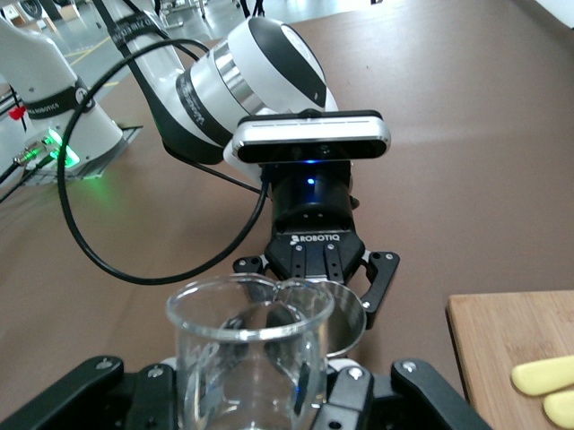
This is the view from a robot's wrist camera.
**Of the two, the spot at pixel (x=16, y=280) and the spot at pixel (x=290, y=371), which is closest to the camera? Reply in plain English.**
Between the spot at pixel (x=16, y=280) and the spot at pixel (x=290, y=371), the one that comes first in depth is the spot at pixel (x=290, y=371).

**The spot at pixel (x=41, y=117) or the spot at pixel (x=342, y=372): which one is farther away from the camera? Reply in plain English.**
Between the spot at pixel (x=41, y=117) and the spot at pixel (x=342, y=372), the object deeper in the scene is the spot at pixel (x=41, y=117).

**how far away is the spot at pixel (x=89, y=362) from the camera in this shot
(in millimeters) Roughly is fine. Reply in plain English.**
The camera is separated from the spot at pixel (x=89, y=362) by 103 mm.

